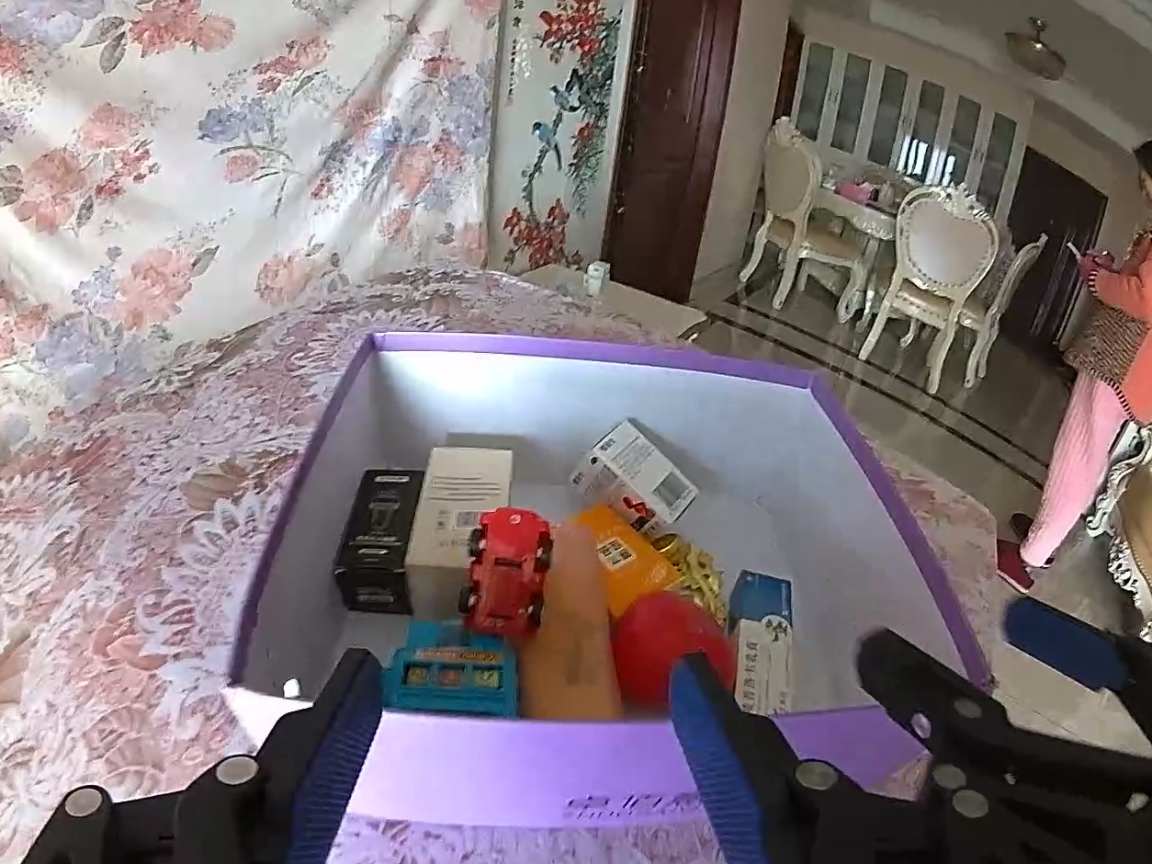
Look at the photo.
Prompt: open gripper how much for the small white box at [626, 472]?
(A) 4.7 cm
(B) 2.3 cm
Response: (A)

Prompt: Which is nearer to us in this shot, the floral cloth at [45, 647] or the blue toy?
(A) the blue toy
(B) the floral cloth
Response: (A)

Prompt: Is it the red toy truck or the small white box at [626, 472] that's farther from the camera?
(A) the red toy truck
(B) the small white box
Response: (B)

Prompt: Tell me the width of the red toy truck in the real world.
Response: 3.3 cm

